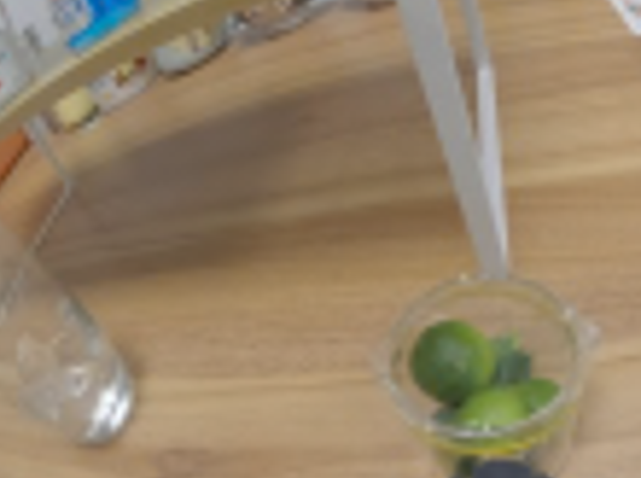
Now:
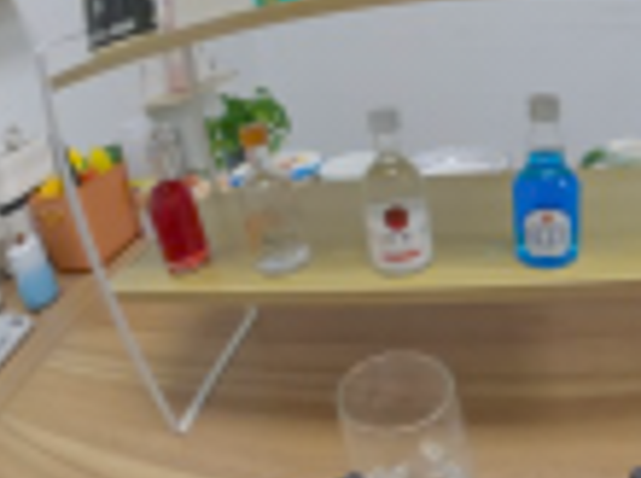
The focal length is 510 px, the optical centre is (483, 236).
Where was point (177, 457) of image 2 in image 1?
out of view
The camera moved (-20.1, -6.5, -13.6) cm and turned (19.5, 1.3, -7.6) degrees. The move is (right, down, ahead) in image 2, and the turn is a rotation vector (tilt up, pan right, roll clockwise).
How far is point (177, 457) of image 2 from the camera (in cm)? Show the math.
In image 1: out of view, so can't triangulate
Depth ≈ 35.8 cm
